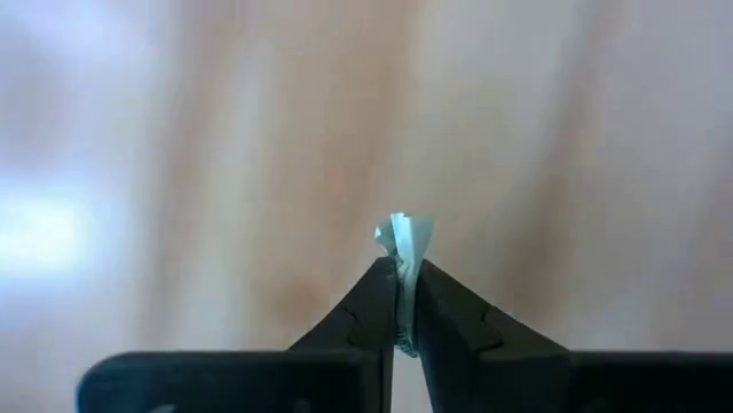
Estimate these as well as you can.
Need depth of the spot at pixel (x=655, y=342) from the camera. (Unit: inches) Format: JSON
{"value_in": 4.5}

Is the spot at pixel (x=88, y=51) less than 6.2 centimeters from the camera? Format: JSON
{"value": false}

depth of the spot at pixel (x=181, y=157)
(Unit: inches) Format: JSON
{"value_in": 5.3}

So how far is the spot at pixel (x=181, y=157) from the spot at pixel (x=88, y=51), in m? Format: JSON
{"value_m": 0.052}

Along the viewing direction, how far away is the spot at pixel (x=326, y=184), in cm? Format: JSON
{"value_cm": 12.6}

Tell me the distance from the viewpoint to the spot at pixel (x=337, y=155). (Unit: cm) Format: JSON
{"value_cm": 12.3}

